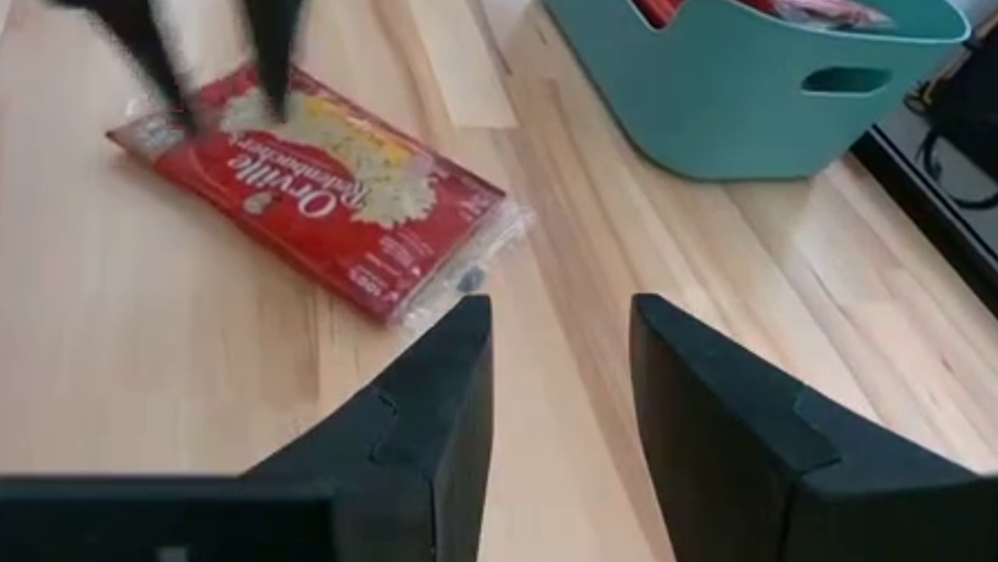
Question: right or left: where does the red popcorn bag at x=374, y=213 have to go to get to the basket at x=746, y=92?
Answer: right

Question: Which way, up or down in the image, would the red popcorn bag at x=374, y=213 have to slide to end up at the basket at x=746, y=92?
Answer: up

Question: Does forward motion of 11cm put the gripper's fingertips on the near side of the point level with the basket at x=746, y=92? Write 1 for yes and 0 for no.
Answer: 1

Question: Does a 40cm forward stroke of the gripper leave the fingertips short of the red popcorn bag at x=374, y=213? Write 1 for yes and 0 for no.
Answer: 0

